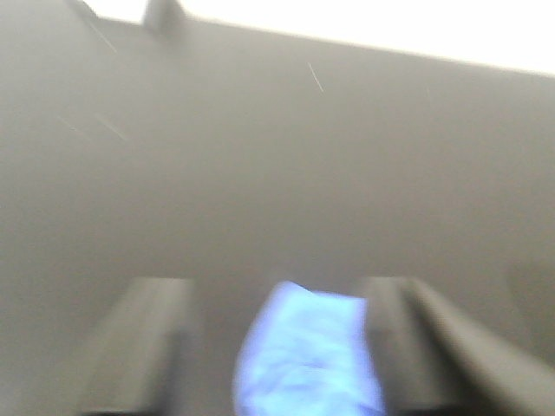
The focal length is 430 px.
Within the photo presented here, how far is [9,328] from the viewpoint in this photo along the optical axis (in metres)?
0.39

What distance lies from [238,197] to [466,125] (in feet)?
1.08

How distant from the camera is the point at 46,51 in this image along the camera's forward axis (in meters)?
0.71

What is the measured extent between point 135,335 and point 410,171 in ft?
1.59

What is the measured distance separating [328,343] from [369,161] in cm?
25.1

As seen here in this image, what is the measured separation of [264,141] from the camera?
565 mm

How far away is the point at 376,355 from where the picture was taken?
0.322 feet

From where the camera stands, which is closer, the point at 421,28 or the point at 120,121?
the point at 120,121

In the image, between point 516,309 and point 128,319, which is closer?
point 128,319

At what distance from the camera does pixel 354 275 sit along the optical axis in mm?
428

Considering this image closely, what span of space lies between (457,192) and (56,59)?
637 millimetres

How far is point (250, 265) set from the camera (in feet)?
1.42

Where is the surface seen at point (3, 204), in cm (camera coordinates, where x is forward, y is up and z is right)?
(49.2, -1.4, -31.3)

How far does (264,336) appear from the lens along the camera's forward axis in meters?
0.38

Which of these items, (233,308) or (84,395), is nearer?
(84,395)

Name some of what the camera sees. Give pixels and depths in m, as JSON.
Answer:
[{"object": "cloth", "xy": [308, 355], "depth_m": 0.360}]

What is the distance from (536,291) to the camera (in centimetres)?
41.5

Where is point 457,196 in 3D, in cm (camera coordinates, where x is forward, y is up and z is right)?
(50.1, -0.5, 20.8)
